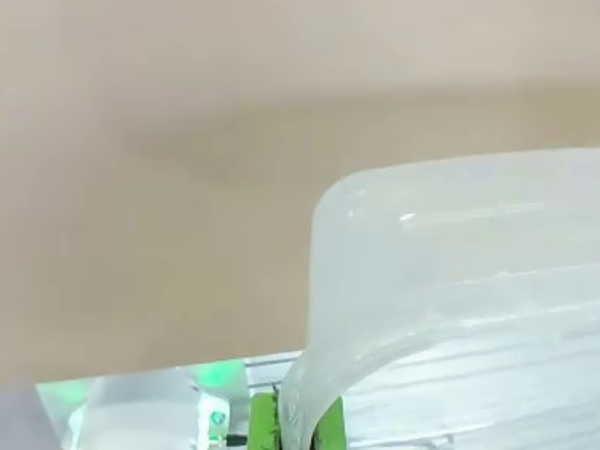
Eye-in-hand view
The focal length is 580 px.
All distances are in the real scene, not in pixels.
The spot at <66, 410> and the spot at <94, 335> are 21.6 centimeters apart.
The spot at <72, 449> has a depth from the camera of 54.2 centimeters.
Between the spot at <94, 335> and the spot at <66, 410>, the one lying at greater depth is the spot at <66, 410>.
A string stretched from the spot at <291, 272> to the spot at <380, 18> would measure 18.6 centimeters.
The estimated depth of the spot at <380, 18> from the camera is 35.2 centimeters.
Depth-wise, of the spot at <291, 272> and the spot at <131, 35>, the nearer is the spot at <131, 35>.
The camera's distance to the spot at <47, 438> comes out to 151.1 centimeters.
